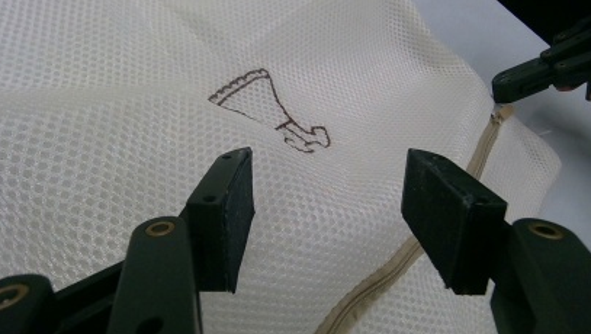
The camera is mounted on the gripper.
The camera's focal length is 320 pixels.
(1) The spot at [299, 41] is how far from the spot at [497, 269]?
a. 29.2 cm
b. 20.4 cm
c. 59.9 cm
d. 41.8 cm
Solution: b
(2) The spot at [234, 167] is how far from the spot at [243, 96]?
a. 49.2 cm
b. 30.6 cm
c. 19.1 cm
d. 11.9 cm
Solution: d
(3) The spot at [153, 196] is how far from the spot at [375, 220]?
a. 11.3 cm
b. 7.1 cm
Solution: a
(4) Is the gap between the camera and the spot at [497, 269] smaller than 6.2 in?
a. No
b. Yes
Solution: b
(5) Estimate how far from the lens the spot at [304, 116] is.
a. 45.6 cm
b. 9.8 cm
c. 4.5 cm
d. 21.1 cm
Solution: d
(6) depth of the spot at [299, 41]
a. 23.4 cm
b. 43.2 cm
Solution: a
